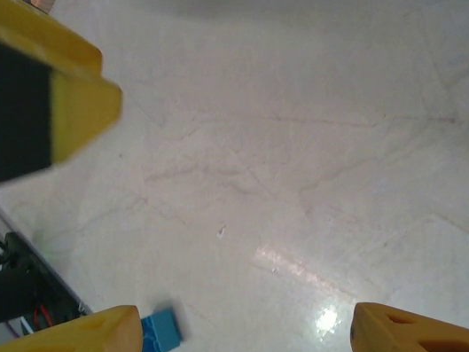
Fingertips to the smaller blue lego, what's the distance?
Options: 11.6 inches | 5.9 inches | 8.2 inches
8.2 inches

